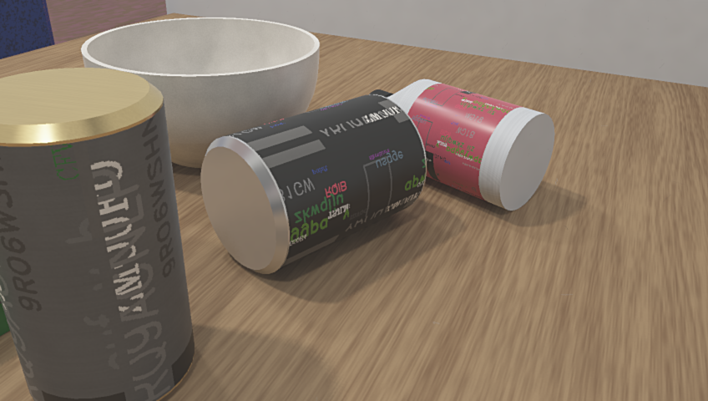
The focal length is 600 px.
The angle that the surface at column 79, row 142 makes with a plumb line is 4°.
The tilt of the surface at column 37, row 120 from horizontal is 1°.
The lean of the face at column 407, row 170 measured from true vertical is 11°.
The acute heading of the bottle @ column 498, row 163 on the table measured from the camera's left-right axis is 44°.
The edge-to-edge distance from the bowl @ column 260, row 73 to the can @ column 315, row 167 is 3.4 centimeters.
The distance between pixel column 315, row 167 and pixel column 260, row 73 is 10.4 centimeters.
